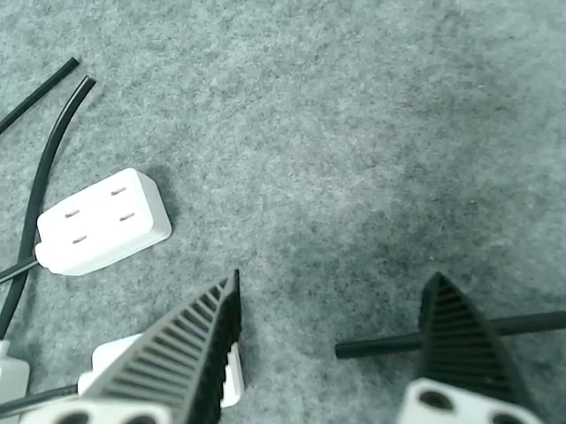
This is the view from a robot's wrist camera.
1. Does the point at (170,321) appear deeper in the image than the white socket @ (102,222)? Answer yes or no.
No.
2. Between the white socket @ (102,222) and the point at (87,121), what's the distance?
Somewhere around 6.7 cm.
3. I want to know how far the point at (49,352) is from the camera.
17.5 cm.
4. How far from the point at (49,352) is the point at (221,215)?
Close to 9.7 cm.
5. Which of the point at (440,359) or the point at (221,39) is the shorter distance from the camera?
Should be the point at (440,359).
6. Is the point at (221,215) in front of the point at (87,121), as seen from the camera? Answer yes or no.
Yes.
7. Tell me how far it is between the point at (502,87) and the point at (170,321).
Just about 15.0 cm.
